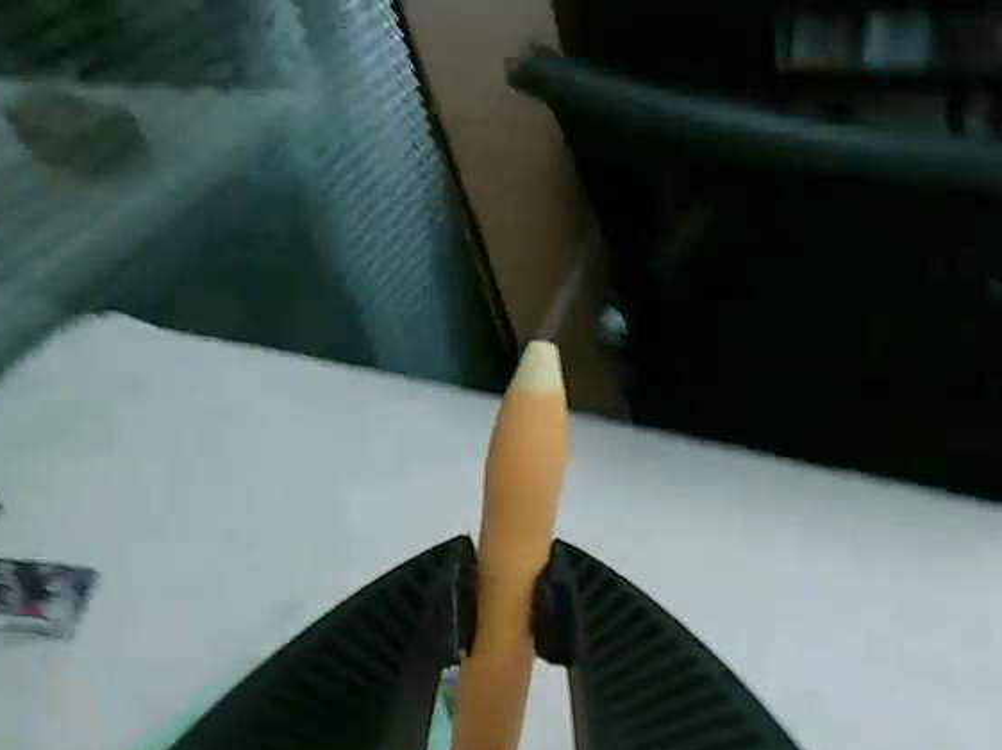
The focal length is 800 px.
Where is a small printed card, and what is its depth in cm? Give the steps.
Position in the image: (18, 591)
Edges: (14, 630), (22, 559)
Size in pixels = sqrt((22 - 14)^2 + (630 - 559)^2) = 71 px
Physical size: about 4.3 cm
Depth = focal length * physical size / size in pixels = 800 * 4.3 / 71 = 48.5 cm
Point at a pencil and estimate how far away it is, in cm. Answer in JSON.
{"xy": [515, 516], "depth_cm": 13.4}
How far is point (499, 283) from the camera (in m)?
1.20
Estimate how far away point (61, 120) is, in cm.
71.1
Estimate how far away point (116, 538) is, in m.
0.51
